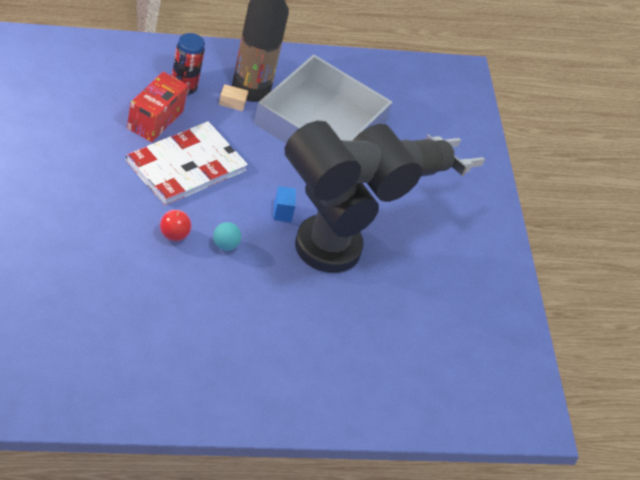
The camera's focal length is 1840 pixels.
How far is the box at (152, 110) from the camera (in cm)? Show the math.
True size ≈ 14.9 cm
Edges: (132, 131), (181, 82)
Apparent size = √((181 - 132)² + (131 - 82)²) = 69 px
Distance = focal length · true size / apparent size = 1840 · 14.9 / 69 = 397.3 cm
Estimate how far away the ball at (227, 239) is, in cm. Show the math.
True size ≈ 5.4 cm
Edges: (227, 222), (227, 249)
Apparent size = 249 - 222 = 27 px
Distance = focal length · true size / apparent size = 1840 · 5.4 / 27 = 368.0 cm
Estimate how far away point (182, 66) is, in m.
3.929
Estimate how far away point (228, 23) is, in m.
5.569
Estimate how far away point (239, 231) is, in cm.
369.6
